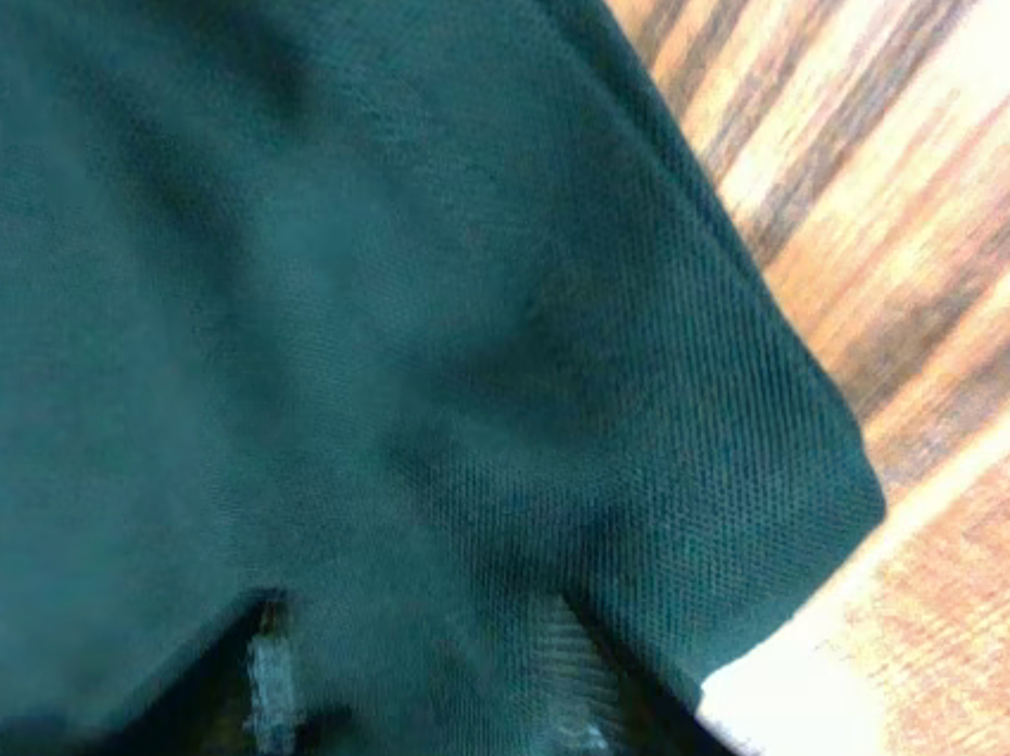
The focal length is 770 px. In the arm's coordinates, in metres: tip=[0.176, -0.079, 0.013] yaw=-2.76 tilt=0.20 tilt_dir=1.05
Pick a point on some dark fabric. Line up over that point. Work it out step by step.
Dark fabric: pixel (219, 288)
Going straight down, the gripper lands at: (441, 518)
Error right in the image ≈ -0.030 m
Error up in the image ≈ 0.032 m
Image right, in the arm's axes = (cos(yaw), sin(yaw)) = (cos(-2.76), sin(-2.76)) = (-0.928, -0.372)
Image up, in the arm's axes = (-sin(yaw), cos(yaw)) = (0.372, -0.928)
Move = error right × image right + error up × image up = -0.030 × (-0.928, -0.372) + 0.032 × (0.372, -0.928) = (0.040, -0.019) m
Target = tip + move = (0.176, -0.079) + (0.040, -0.019) = (0.216, -0.098) m
Length of the move = √(0.040² + (-0.019)²) = 0.044 m
Lined up before the move (within 0.02 m)? 0.044 ≥ 0.02, so no
